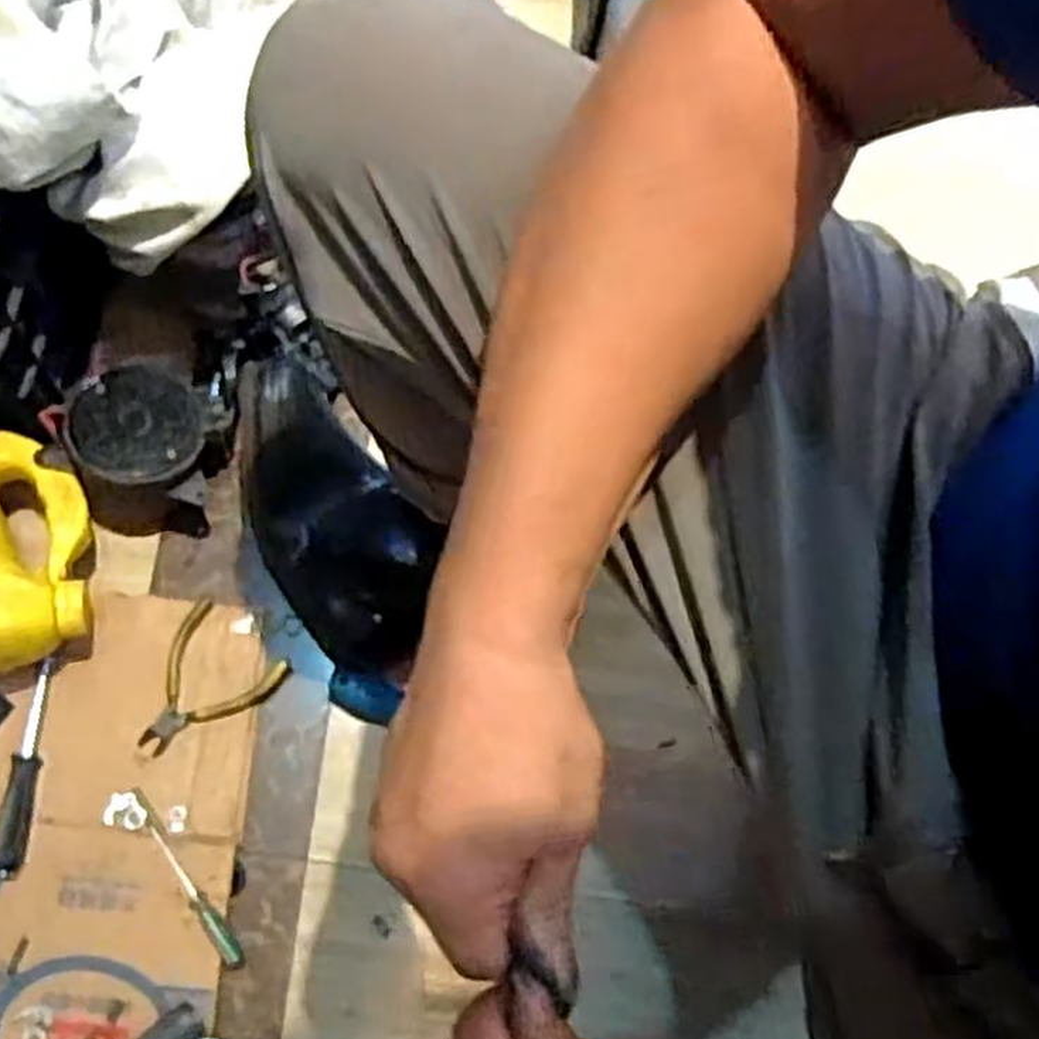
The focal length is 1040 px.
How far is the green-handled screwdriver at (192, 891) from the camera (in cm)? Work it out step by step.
Edges: (137, 789), (239, 969)
Physical size across the line of sight ≈ 14.4 cm
Apparent size = √((239 − 137)² + (969 − 789)²) = 207 px
Distance from the camera = focal length × physical size ÷ apparent size = 1040 × 14.4 ÷ 207 = 72.3 cm
